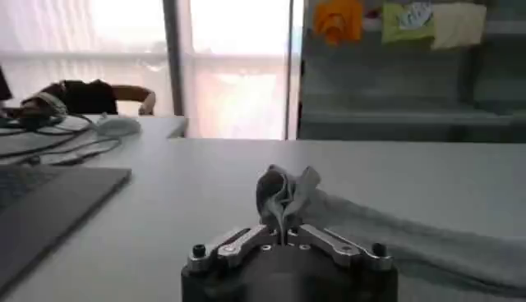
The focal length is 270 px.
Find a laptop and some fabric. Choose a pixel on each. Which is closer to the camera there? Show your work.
Laptop: pixel (52, 196), depth ≈ 35.6 cm
Fabric: pixel (459, 17), depth ≈ 101.2 cm
Comparison: 35.6 < 101.2
Closer: laptop
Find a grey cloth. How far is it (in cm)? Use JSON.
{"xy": [457, 267], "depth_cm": 25.2}
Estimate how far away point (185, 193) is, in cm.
39.2
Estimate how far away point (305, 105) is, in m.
1.26
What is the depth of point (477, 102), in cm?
134.2
